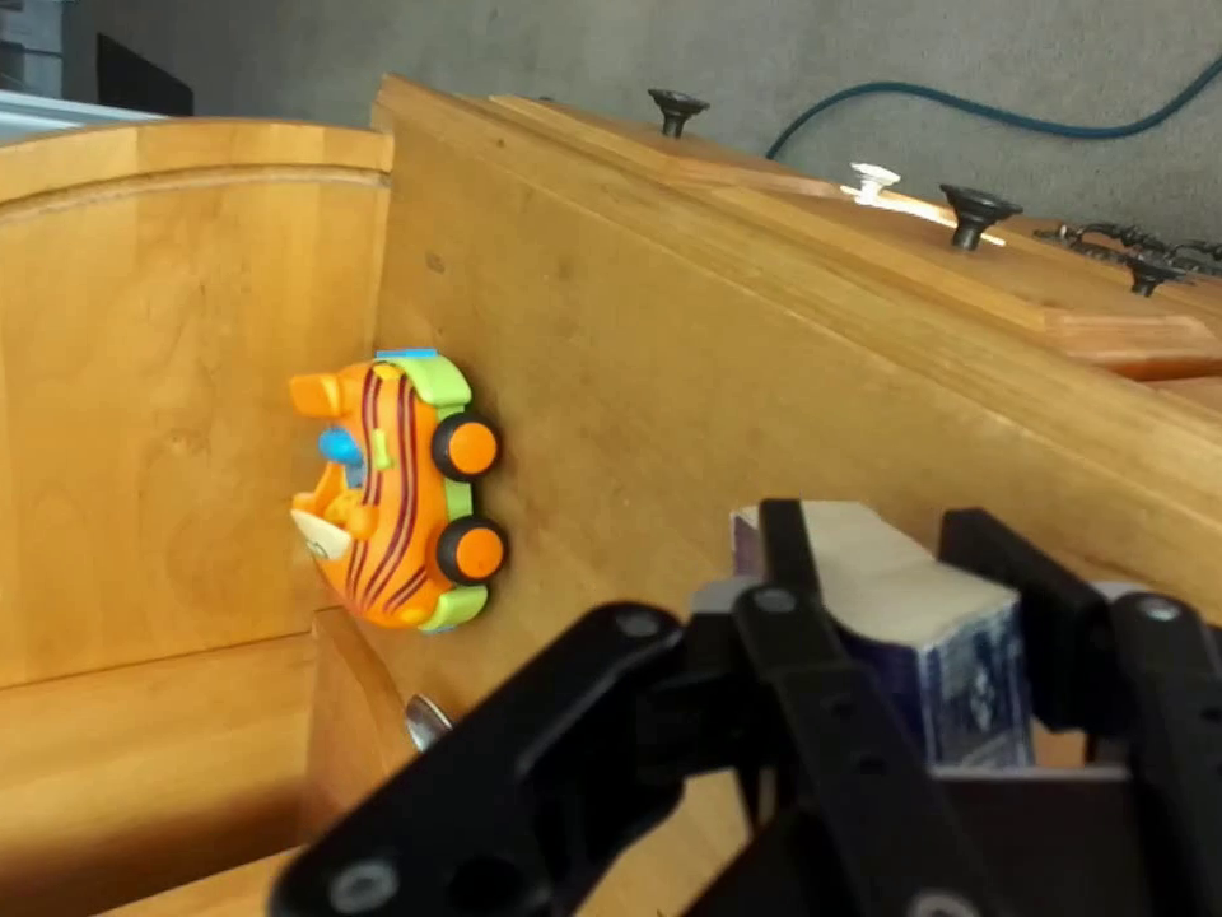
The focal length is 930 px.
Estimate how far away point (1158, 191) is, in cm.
90.2
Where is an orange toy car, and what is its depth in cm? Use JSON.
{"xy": [402, 503], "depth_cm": 37.6}
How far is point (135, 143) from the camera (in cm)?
38.3
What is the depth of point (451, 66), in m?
1.98
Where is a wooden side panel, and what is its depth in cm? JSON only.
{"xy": [136, 420], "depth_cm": 43.1}
